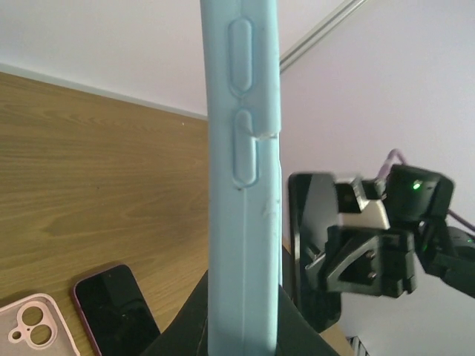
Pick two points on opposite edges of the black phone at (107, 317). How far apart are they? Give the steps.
True span ≈ 7.0 cm
Endpoints: (84, 327), (145, 302)
Apparent span = √((145 − 84)² + (327 − 302)²) = 66 px
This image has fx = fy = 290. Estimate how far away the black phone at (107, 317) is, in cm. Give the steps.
Distance = focal length × true span / apparent span = 290 × 7.0 / 66 = 30.8 cm
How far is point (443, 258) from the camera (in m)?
0.336
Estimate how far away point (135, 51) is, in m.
0.496
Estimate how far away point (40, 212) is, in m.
0.307
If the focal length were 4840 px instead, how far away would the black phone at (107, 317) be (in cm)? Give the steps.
Distance = focal length × true span / apparent span = 4840 × 7.0 / 66 = 513.3 cm
